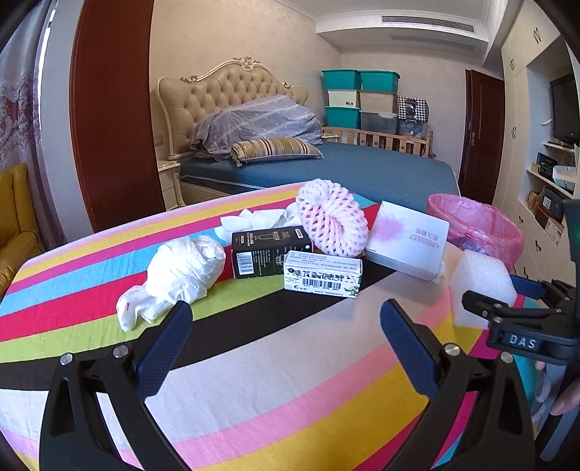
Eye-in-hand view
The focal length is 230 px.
Checking: how far is pixel [143, 264] from my camera right now?
(A) 26 centimetres (B) 106 centimetres (C) 53 centimetres (D) 214 centimetres
(A)
I need to know which of pixel [441, 314] and pixel [349, 65] is farther from the camera.
(A) pixel [441, 314] (B) pixel [349, 65]
(B)
Pick the farther one: pixel [299, 358] or pixel [367, 86].
(A) pixel [299, 358] (B) pixel [367, 86]
(B)
Straight-line distance, pixel [310, 183] to pixel [349, 65]?
(A) 460 centimetres (B) 837 centimetres
(A)
Verify: pixel [310, 183] has smaller depth from the camera than pixel [203, 211].
(A) No (B) Yes
(B)
how far is it pixel [143, 264] to pixel [367, 86]
(A) 202 centimetres (B) 613 centimetres (C) 352 centimetres
(C)
